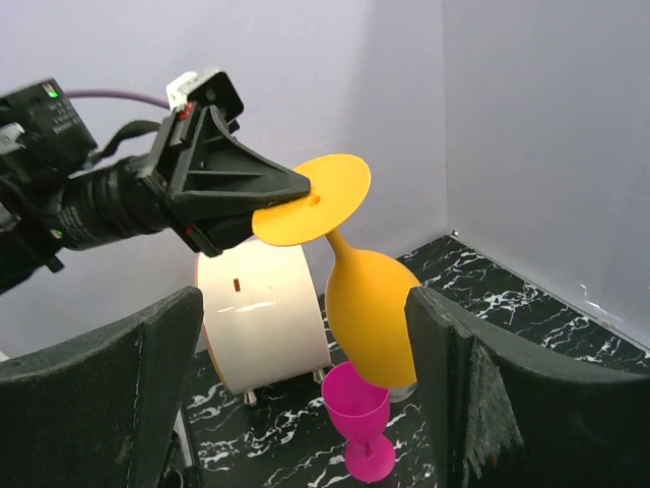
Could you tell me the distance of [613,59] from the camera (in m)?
0.563

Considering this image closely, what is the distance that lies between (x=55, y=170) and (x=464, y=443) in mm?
302

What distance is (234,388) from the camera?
0.620 m

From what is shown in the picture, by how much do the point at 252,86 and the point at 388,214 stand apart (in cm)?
42.2

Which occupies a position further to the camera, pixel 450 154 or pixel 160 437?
pixel 450 154

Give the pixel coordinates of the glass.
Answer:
(371, 295)

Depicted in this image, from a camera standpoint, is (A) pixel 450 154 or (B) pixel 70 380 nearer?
(B) pixel 70 380

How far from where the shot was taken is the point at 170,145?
0.875 feet

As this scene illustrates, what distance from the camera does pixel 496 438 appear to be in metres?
0.076

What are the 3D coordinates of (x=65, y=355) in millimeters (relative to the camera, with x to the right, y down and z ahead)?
(-52, 21, 79)

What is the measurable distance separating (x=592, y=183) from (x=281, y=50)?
1.860 ft

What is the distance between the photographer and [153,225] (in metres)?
0.286

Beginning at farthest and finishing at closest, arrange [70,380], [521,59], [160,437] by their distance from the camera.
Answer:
[521,59] → [160,437] → [70,380]

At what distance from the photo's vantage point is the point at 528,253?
0.832 metres

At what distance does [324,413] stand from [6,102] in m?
0.579

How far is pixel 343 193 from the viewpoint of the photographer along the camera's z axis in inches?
8.64

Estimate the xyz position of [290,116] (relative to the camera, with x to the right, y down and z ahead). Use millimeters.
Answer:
(-64, -242, 735)

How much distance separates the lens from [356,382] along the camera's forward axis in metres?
0.528
